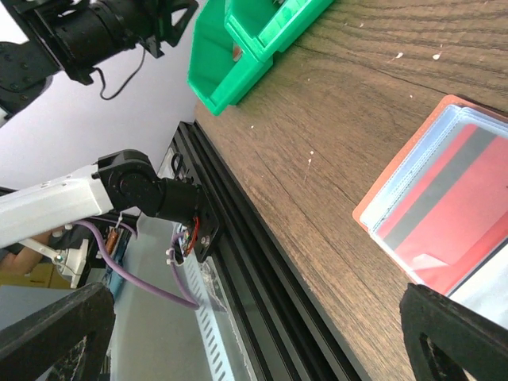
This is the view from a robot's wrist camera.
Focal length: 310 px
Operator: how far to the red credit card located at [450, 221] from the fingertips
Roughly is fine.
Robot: Approx. 13 centimetres
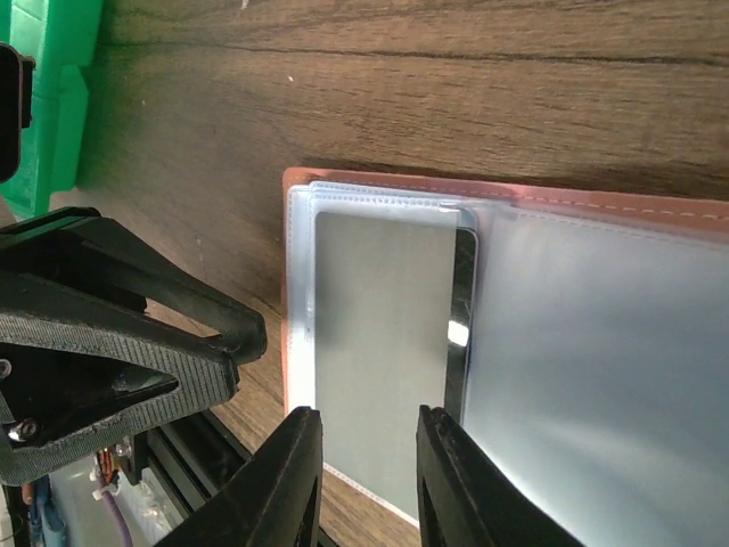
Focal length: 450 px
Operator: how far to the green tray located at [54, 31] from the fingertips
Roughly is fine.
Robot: Approx. 28 centimetres
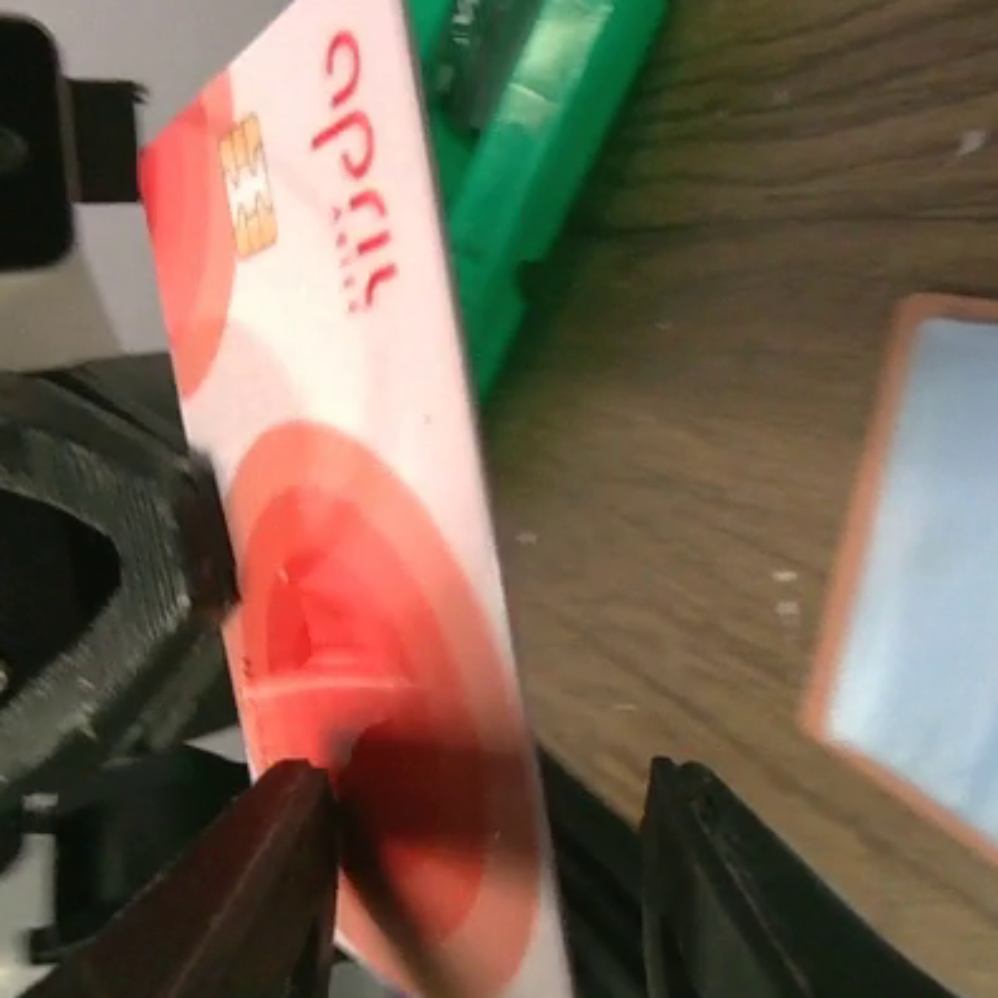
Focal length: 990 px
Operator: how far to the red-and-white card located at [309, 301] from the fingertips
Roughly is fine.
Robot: Approx. 5 centimetres
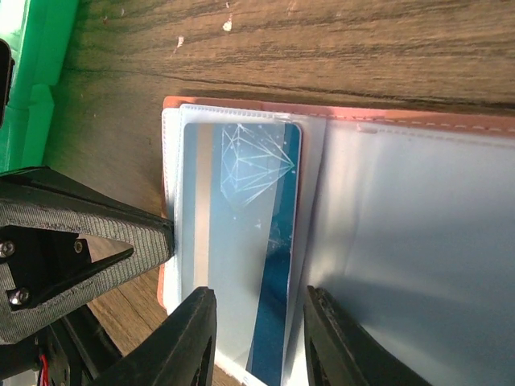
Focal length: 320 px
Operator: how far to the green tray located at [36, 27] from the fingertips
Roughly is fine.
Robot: Approx. 24 centimetres
